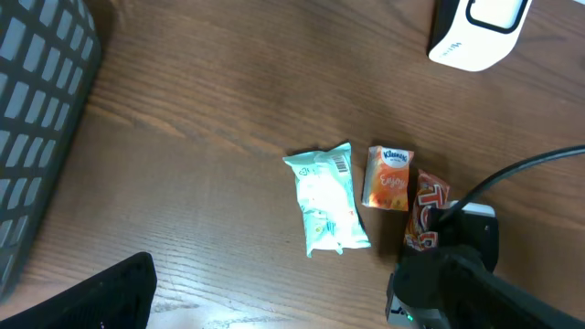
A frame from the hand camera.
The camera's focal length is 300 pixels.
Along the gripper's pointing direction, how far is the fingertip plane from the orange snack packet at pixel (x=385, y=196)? About 226 mm.
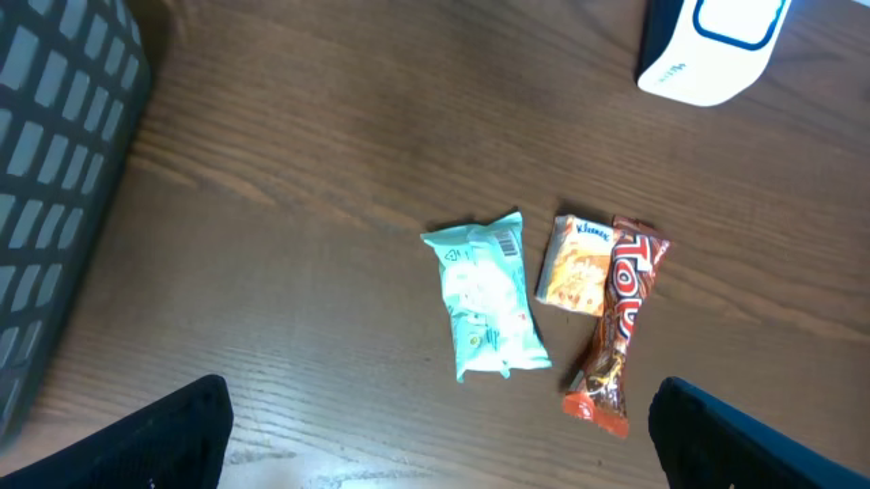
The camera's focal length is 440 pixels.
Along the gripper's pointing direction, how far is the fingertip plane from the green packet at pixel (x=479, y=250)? About 233 mm.
